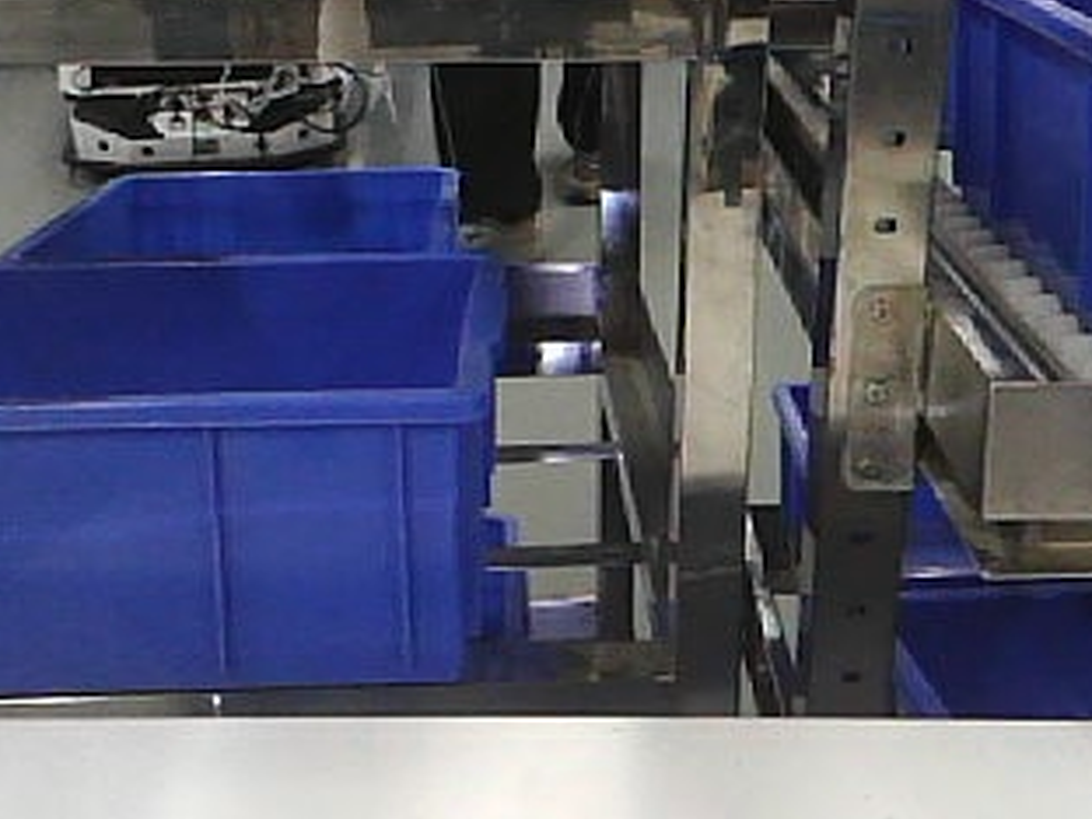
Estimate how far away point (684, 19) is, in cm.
83.1
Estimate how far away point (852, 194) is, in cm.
89.6
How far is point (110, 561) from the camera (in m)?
0.928
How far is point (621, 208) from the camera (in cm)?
173.8
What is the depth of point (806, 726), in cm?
85.1
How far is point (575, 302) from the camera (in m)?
1.705
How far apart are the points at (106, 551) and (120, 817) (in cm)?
16.9
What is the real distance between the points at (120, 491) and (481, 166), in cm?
210.3
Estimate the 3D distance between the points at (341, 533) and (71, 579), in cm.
14.9
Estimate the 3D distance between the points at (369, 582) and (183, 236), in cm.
79.1
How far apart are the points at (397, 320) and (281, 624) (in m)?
0.334
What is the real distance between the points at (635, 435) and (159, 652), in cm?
56.9
